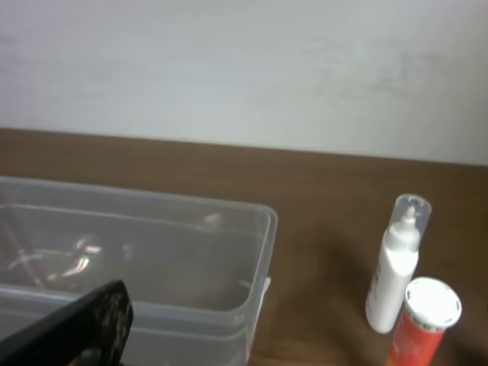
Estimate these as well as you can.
Does the white bottle at pixel column 399, row 254 lie within pixel columns width / 2 to width?
yes
To slip past the white bottle at pixel column 399, row 254 without contact, should the gripper travel along the right or left part of the frame?
left
